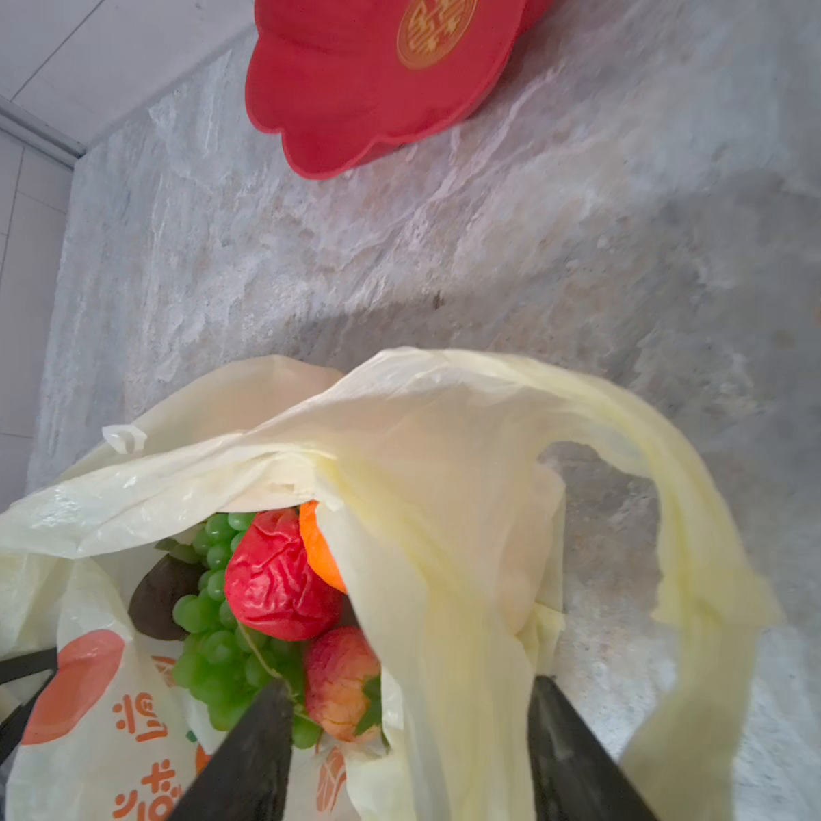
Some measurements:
Q: Distance the end effector must still advance to draw level with the wrinkled red fruit at <282, 600>? Reply in plain English.
A: It's 4.5in.
Q: To get the tool pointing straight at the red flower-shaped dish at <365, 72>, which way do I go and by how much? Reply in plain English.
A: 1.3in left and 6.2in up in the gripper's frame.
Q: How far should the end effector advance along its axis to be level with the red flower-shaped dish? Reply in plain English.
A: Something like 13.6in.
